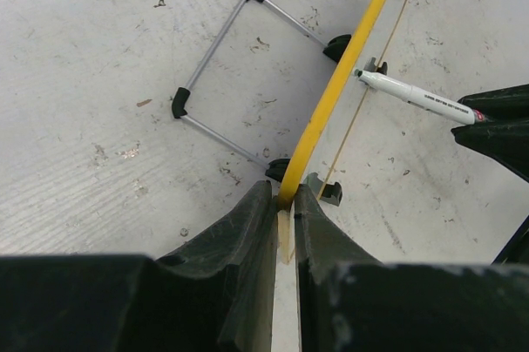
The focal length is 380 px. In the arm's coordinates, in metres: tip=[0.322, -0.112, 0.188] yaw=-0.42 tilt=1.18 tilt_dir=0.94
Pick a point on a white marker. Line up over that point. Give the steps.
White marker: pixel (408, 92)
Spot straight below the gripper: (189, 215)
Offset right in the picture: about 0.075 m
Offset up in the picture: about 0.059 m
Picture right, in the arm's axes = (cos(yaw), sin(yaw)) = (cos(-0.42), sin(-0.42)) = (0.913, -0.408)
Picture up, in the arm's axes = (-sin(yaw), cos(yaw)) = (0.408, 0.913)
Move = offset right * picture right + offset up * picture up = 0.075 * (0.913, -0.408) + 0.059 * (0.408, 0.913) = (0.093, 0.023) m
New position = tip + move = (0.322, -0.112) + (0.093, 0.023) = (0.415, -0.089) m
Length of the move = sqrt(0.093^2 + 0.023^2) = 0.096 m
Lined up already (within 0.02 m)? 0.096 >= 0.02, so no
